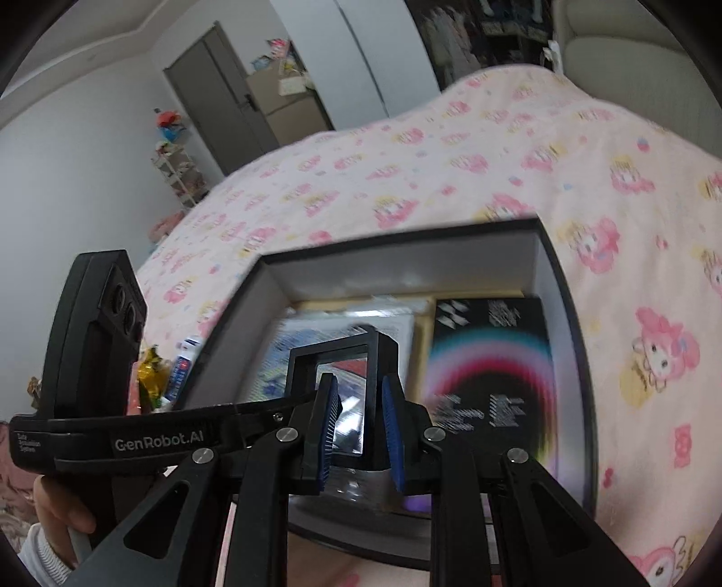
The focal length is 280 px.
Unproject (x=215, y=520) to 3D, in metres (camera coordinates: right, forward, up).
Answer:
(-0.036, 0.049, -0.053)

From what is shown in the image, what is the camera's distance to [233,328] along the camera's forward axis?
0.886 feet

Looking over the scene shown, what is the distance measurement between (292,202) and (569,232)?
1.940ft

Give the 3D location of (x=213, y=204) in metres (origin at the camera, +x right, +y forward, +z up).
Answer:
(-0.598, 0.994, 0.439)

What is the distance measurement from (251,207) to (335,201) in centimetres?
35.1

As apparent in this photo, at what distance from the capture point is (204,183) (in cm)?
224.8

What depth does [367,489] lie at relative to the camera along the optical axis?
0.551ft

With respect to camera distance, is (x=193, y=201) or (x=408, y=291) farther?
(x=193, y=201)

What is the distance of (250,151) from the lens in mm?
2361

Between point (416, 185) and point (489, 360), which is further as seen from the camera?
point (416, 185)

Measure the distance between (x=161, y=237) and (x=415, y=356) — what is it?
243.6cm

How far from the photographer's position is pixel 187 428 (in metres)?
0.073

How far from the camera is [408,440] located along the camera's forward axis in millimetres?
74

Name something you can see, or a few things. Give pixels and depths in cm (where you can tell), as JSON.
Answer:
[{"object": "container", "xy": [406, 262], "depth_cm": 26.0}, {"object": "blue-white packet", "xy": [183, 365]}, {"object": "pink cartoon-print bedspread", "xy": [451, 158], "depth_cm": 51.4}, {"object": "gold wrapper", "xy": [151, 370], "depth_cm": 34.5}]

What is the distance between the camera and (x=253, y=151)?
235.2 centimetres

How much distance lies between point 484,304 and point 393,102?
5.913ft

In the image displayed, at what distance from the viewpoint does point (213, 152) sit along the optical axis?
2.394 meters

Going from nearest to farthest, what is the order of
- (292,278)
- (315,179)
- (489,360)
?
(489,360)
(292,278)
(315,179)
